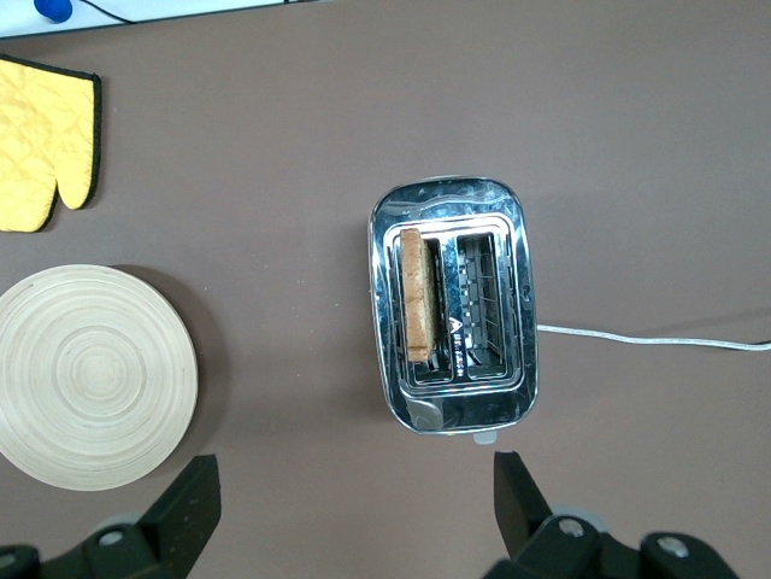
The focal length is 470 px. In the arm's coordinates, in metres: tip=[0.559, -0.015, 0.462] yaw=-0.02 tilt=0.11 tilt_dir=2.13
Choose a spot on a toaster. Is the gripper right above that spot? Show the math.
Toaster: pixel (451, 278)
Spot straight below the gripper: (392, 345)
Gap right in the image ≈ 0.057 m
Gap up in the image ≈ 0.064 m
Image right, in the arm's axes = (cos(yaw), sin(yaw)) = (cos(-0.02), sin(-0.02)) = (1.000, -0.020)
Image up, in the arm's axes = (-sin(yaw), cos(yaw)) = (0.020, 1.000)
Move = gap right × image right + gap up × image up = 0.057 × (1.000, -0.020) + 0.064 × (0.020, 1.000) = (0.058, 0.063) m
Goal = tip + move = (0.559, -0.015) + (0.058, 0.063) = (0.617, 0.048) m
Length of the move = √(0.058² + 0.063²) = 0.086 m
Lined up (within 0.02 m)? 0.086 ≥ 0.02, so no
